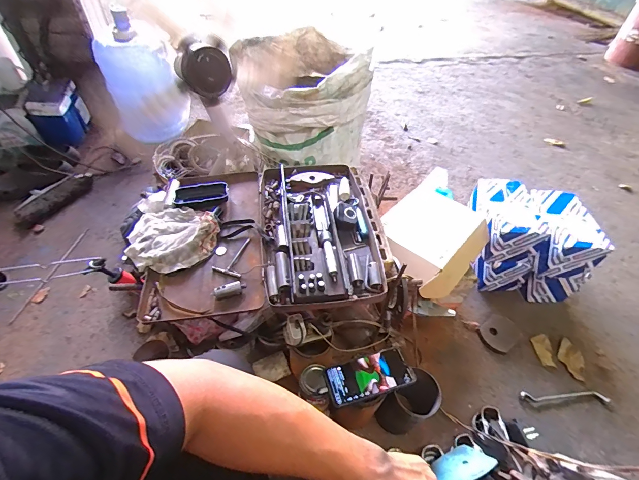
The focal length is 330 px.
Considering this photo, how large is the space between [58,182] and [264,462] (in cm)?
132.6

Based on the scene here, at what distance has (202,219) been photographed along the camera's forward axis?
661mm

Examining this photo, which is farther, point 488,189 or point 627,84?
point 627,84

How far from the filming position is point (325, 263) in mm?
593

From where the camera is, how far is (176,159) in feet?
2.94

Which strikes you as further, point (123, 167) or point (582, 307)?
point (123, 167)

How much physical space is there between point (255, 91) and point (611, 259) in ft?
4.18

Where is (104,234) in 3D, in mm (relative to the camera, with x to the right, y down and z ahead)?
(-741, -18, 1153)

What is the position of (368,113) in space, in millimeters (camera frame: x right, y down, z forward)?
(245, -630, 1667)

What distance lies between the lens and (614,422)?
2.632ft

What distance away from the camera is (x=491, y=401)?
816 millimetres

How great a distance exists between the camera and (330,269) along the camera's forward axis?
0.57 m

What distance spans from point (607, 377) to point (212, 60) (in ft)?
3.93

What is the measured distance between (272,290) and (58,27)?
3.999 ft

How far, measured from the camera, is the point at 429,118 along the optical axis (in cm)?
169.7

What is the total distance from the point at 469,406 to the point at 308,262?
57.6cm

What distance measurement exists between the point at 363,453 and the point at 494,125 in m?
1.74

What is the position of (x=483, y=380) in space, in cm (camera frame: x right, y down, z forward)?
(41.6, 35.6, 84.5)

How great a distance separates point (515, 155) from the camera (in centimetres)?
150.0

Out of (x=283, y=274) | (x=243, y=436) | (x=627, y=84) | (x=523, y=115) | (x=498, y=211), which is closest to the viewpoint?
(x=243, y=436)

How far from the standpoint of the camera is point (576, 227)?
867mm

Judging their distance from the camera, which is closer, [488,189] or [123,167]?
[488,189]

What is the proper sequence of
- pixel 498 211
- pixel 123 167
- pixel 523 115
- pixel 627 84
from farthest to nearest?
1. pixel 627 84
2. pixel 523 115
3. pixel 123 167
4. pixel 498 211
